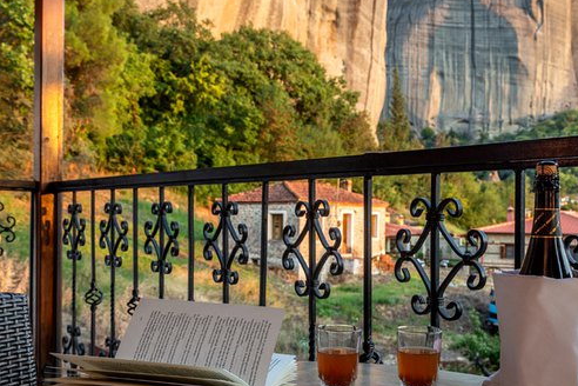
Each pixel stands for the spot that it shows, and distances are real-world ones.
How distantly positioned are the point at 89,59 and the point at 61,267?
29.4 feet

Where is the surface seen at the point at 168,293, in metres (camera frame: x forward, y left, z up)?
(9.18, 1.79, -1.49)

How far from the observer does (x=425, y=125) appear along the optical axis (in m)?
29.9

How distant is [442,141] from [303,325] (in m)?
19.9

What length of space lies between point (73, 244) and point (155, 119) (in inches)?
471

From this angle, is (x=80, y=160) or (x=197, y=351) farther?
(x=80, y=160)

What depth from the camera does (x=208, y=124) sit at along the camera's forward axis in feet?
48.5

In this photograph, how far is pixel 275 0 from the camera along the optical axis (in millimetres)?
18174

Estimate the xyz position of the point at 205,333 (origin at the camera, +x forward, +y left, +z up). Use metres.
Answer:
(0.78, 0.11, -0.18)

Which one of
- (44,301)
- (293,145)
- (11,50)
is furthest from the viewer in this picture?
(293,145)

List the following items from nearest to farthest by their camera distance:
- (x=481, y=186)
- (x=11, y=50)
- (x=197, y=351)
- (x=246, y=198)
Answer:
(x=197, y=351) < (x=11, y=50) < (x=246, y=198) < (x=481, y=186)

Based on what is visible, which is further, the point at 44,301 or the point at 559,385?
the point at 44,301

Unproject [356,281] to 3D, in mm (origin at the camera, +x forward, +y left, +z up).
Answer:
(14625, -1584, -2088)

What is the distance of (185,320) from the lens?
0.81m

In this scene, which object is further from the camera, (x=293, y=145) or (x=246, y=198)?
(x=293, y=145)

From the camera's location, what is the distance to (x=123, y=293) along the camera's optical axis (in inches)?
316

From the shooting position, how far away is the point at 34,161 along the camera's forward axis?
2534 mm

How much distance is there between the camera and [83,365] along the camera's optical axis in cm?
67

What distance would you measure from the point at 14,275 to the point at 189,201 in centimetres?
617

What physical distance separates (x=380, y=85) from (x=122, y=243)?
21785 millimetres

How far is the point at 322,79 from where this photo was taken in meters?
19.2

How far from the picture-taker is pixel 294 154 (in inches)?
646

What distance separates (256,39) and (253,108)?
8.88 feet
